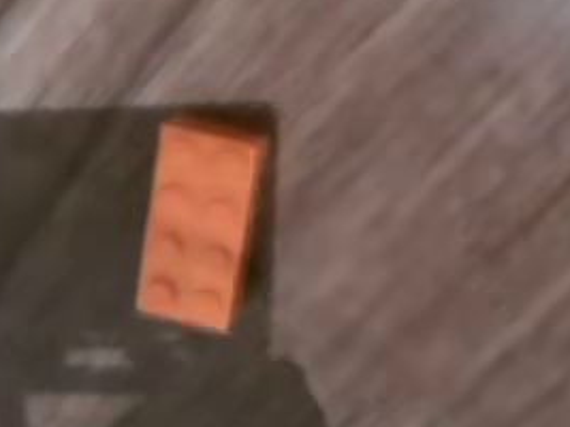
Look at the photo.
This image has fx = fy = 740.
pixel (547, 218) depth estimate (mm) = 135
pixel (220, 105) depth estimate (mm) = 141
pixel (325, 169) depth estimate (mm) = 140
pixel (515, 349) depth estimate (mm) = 140
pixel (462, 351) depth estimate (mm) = 142
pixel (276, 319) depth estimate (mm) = 147
